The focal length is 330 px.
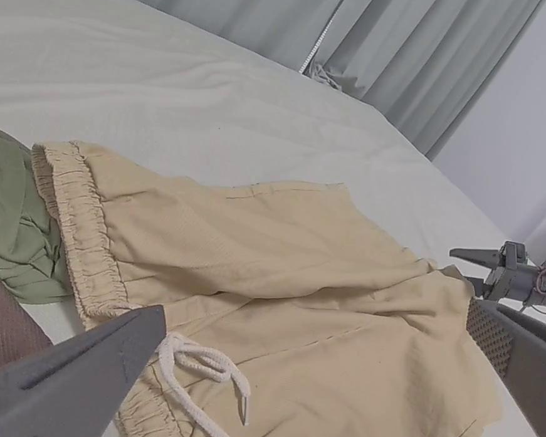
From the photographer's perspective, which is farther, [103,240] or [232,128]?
[232,128]

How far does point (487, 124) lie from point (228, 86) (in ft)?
6.433

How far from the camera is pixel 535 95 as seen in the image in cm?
159.7

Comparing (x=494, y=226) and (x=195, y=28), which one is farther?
(x=494, y=226)

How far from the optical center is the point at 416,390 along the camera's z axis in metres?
0.306

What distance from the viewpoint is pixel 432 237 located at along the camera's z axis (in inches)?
25.03

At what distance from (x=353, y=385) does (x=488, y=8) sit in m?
2.001

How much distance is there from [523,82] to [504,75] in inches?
5.62

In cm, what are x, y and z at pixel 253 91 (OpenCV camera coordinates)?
(-5.2, -30.4, 74.9)

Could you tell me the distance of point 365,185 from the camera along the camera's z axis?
67.2 centimetres

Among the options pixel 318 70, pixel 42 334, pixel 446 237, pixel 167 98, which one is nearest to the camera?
pixel 42 334

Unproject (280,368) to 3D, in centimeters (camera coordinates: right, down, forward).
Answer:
(0.4, 12.4, 26.4)

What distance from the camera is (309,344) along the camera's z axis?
28.9 centimetres

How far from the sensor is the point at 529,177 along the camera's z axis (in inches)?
68.62

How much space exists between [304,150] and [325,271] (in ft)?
1.291

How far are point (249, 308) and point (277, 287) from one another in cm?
3.8

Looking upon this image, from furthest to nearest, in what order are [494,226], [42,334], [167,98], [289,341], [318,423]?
1. [494,226]
2. [167,98]
3. [289,341]
4. [318,423]
5. [42,334]

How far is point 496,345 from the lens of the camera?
8.3cm

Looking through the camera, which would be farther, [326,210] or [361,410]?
[326,210]

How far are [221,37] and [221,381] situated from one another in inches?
43.96

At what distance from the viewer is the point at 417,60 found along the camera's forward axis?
4.977 feet

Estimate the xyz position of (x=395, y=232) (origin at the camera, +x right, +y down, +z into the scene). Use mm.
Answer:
(220, 30, 569)

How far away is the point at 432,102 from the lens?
1723mm
